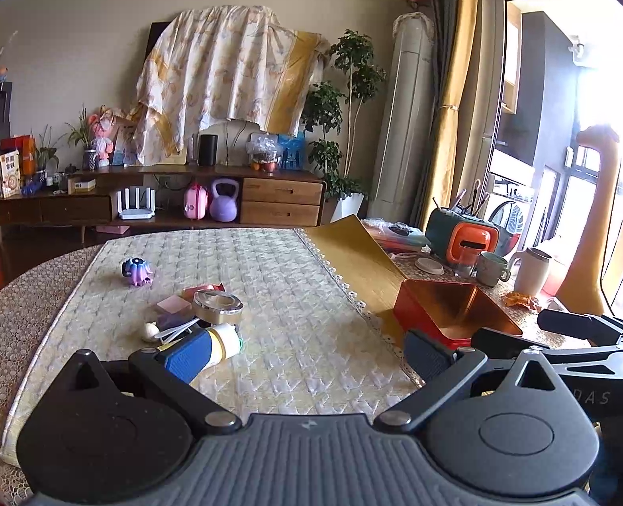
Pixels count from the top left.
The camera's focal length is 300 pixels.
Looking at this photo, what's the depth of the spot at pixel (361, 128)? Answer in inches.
77.2
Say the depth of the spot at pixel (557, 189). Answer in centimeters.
219.8
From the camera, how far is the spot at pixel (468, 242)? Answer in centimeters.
76.3
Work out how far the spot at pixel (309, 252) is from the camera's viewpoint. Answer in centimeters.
74.0
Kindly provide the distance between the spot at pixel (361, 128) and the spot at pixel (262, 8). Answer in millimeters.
1134
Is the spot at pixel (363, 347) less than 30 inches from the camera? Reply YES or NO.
YES
